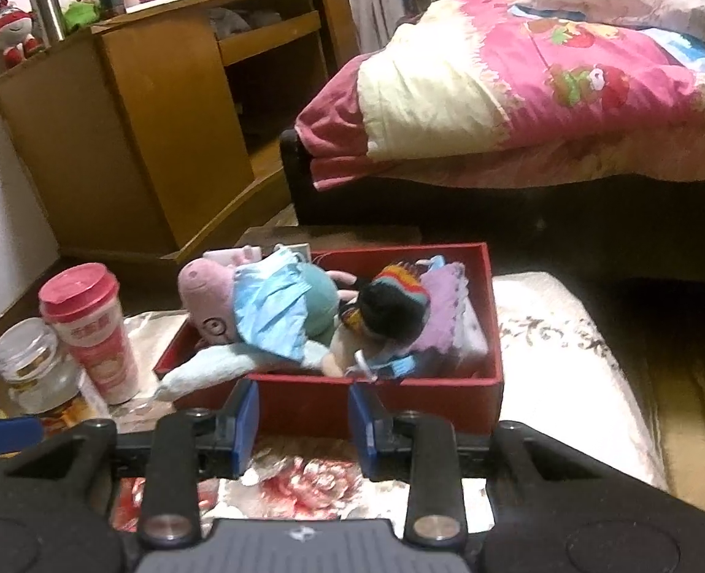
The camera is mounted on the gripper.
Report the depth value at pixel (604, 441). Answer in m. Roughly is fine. About 0.31 m.
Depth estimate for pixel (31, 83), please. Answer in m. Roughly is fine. It's roughly 0.74 m from the lens.
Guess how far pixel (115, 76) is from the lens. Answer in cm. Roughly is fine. 69 cm.
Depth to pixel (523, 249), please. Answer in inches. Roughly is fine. 24 in from the camera.
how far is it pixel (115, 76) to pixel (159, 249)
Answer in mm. Straight line: 392 mm.
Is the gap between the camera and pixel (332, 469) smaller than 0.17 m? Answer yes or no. no
